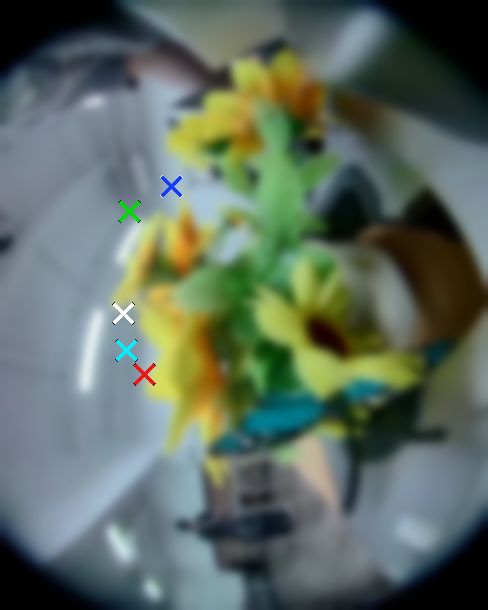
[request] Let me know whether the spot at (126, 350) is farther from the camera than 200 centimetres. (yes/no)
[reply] Yes.
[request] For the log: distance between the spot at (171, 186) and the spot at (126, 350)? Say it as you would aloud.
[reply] Four hundred twelve centimetres.
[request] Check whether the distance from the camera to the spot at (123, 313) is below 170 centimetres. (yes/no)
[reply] No.
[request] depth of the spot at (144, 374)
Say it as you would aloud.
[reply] Two hundred sixty centimetres.
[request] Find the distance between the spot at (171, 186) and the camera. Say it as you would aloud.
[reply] Two hundred eighty-three centimetres.
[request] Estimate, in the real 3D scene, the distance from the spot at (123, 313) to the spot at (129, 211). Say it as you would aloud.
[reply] Two hundred fifty-six centimetres.
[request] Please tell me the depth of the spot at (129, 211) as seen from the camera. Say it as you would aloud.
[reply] Two hundred sixty-eight centimetres.
